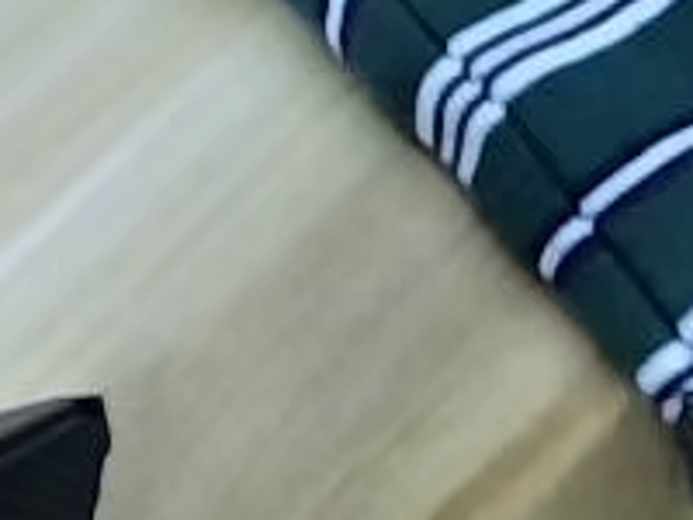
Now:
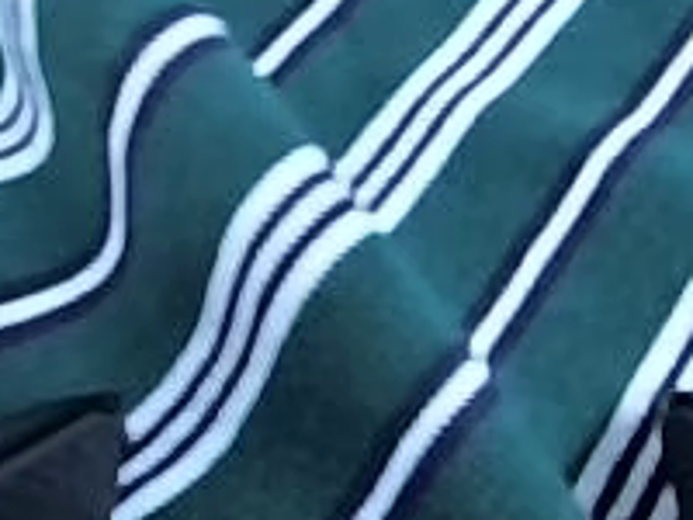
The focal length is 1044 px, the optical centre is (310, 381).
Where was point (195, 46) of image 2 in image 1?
moved
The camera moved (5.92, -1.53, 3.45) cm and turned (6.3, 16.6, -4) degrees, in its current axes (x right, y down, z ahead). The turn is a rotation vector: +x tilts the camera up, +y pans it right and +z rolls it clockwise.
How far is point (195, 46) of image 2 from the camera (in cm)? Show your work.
Same point in image 1: it moved, so can't triangulate
Depth ≈ 11.3 cm
